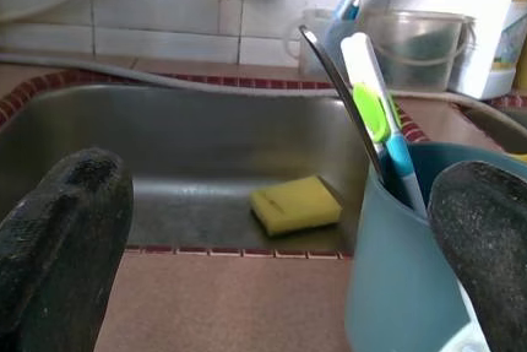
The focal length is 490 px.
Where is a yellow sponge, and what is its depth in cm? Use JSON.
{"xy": [295, 202], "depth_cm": 59.0}
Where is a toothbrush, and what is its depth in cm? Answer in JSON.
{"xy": [375, 109], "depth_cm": 20.1}
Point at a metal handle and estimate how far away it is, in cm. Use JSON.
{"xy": [348, 101], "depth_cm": 20.5}
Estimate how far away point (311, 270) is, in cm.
28.0
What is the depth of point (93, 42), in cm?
64.0
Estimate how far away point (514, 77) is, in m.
0.620
